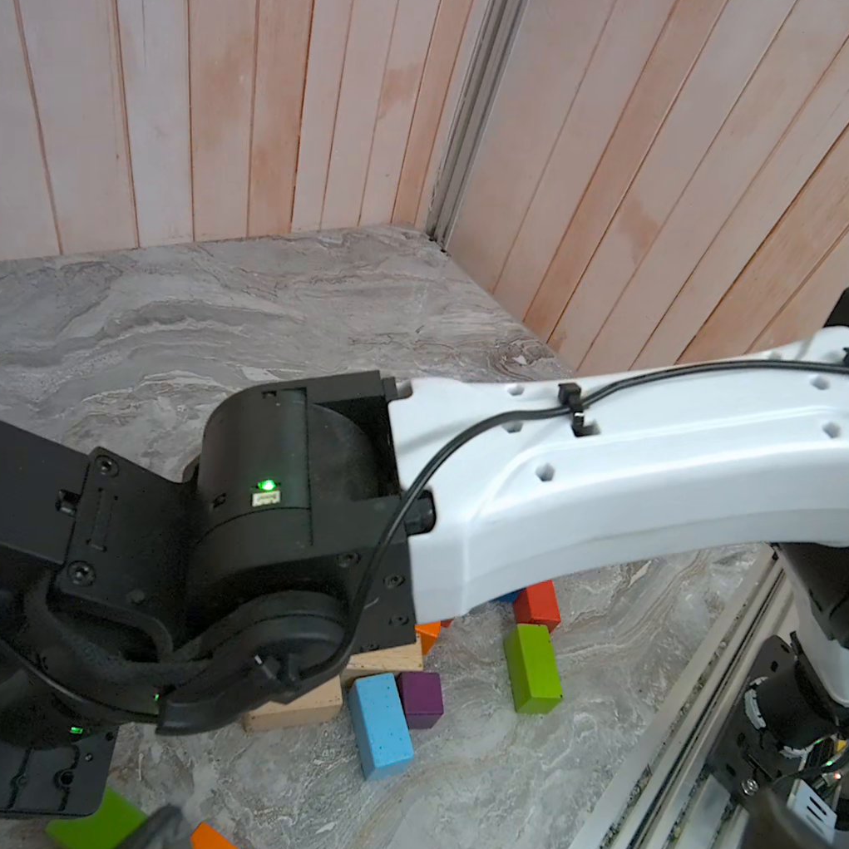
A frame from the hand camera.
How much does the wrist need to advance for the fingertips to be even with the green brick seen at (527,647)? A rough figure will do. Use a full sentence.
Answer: The fingertips would come level with the green brick seen at (527,647) after a forward move of 28 centimeters.
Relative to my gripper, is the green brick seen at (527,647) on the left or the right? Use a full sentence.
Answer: Horizontally, the green brick seen at (527,647) is offset from the gripper to the right.
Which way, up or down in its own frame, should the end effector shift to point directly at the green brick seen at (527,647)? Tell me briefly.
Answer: You'd move down.
